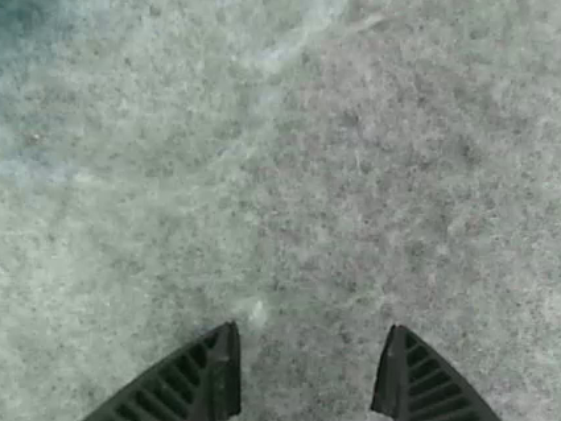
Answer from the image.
**What is the distance between the camera and the spot at (491,83)?**
It's roughly 5.8 inches from the lens.

**distance the spot at (515,364) and the spot at (67,400)**
About 4.0 inches, straight-line.

**Distance of the spot at (460,166) relative to the spot at (420,243)?**
0.8 inches

